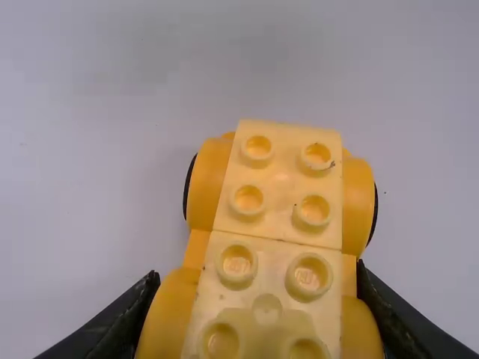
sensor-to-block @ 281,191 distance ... 0.075 m
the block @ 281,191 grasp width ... 0.031 m
